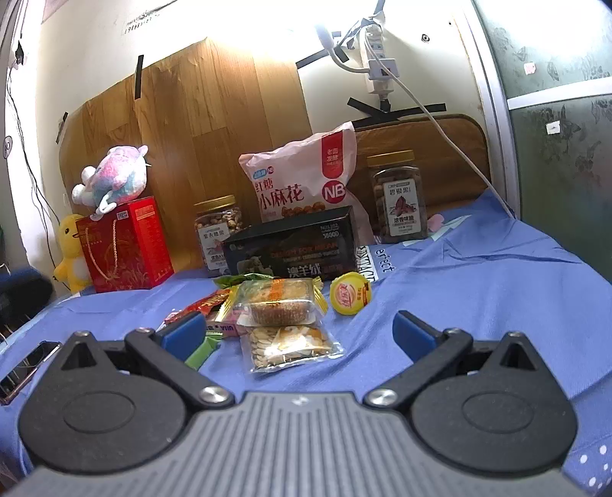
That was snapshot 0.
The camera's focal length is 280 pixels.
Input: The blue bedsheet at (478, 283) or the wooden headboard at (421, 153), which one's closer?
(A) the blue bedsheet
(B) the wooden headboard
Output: A
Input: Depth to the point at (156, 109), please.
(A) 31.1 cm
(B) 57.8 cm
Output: B
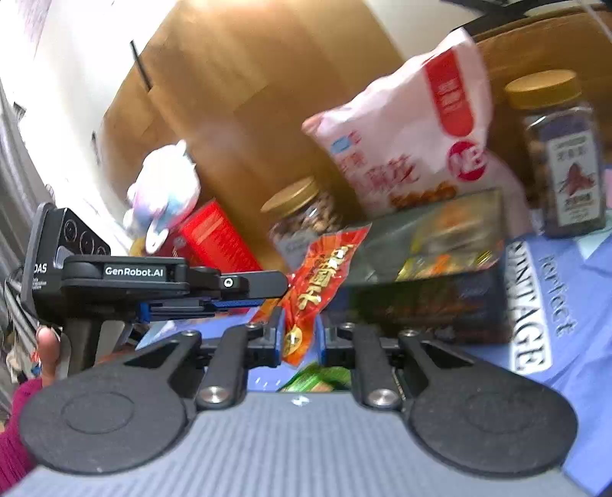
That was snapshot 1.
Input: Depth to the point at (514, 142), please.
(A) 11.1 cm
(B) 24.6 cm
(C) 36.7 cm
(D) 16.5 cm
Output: B
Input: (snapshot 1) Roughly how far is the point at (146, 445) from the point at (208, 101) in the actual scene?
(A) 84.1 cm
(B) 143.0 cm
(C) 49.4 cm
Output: C
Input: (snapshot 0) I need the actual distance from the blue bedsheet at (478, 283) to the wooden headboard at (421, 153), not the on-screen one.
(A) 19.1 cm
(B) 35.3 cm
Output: B
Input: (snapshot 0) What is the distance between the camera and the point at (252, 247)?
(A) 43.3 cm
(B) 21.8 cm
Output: A
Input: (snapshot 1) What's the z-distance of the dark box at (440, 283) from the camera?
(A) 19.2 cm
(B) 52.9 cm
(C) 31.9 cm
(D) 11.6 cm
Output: A
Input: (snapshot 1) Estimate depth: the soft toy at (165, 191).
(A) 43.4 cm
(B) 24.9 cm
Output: A
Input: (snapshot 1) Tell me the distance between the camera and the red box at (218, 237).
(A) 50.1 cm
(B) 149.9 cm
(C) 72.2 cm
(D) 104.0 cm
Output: A
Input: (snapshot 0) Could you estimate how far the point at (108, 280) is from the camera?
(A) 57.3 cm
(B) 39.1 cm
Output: A
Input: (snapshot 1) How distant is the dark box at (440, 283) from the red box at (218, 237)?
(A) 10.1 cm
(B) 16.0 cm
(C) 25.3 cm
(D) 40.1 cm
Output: D
